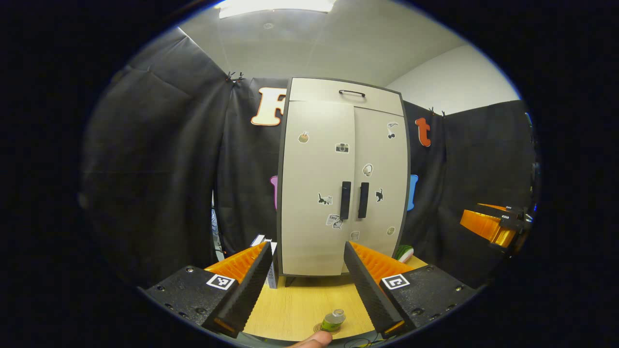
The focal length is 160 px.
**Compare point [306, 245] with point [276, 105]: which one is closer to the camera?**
point [306, 245]

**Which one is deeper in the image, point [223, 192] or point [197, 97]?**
point [223, 192]

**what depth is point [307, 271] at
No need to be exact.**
54 cm

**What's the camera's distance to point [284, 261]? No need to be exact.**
53 cm

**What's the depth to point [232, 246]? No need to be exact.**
83 cm

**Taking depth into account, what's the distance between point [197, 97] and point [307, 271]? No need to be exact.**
105 cm

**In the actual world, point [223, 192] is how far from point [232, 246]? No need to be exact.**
41 cm

